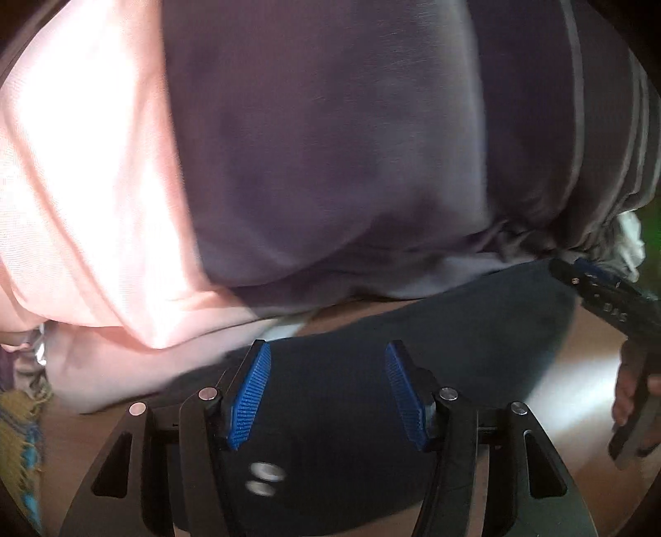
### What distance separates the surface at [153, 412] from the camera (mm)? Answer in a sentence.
In camera coordinates, the surface at [153, 412] has a depth of 63 mm.

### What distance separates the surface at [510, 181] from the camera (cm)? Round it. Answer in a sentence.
The range from the camera to the surface at [510, 181] is 25 cm.

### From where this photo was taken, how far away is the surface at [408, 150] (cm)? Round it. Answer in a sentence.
The surface at [408, 150] lies at roughly 13 cm from the camera.

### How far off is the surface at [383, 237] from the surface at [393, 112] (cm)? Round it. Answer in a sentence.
The vector from the surface at [393, 112] to the surface at [383, 237] has a length of 13 cm.

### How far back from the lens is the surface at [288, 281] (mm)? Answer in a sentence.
The z-distance from the camera to the surface at [288, 281] is 273 mm.

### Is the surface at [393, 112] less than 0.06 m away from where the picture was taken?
No

